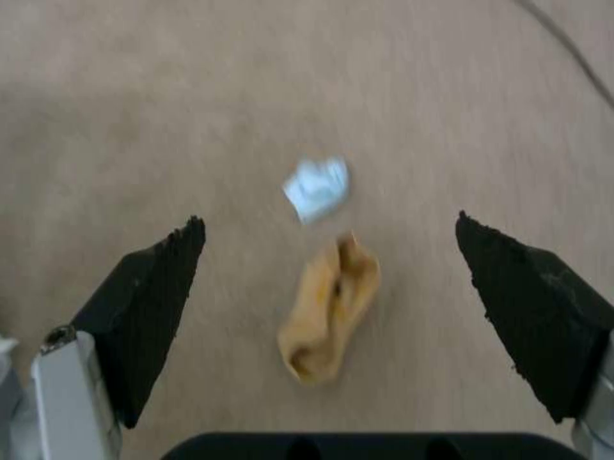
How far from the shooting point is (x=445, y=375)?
412 mm

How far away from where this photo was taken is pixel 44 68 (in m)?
0.800

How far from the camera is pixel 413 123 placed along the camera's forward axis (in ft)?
1.987

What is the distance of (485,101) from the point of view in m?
0.614

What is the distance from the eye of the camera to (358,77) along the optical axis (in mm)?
675

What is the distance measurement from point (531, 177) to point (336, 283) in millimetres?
377

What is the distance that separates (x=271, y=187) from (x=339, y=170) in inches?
4.97

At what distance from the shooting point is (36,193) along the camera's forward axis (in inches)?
24.37

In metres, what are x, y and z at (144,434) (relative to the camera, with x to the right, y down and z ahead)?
(-0.221, 0.209, 0.416)

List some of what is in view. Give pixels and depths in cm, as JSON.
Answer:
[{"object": "bag", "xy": [329, 306], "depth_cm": 41.8}]

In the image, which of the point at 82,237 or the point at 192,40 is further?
the point at 192,40

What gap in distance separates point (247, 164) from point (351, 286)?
0.292 m

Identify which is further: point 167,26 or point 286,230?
point 167,26

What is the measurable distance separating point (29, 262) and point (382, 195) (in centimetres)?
63.5

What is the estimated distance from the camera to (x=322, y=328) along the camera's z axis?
40.4 cm

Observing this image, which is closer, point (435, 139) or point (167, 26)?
point (435, 139)

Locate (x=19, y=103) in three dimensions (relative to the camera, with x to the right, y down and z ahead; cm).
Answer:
(-69.6, -22.5, 74.5)

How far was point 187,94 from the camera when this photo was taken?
27.72 inches
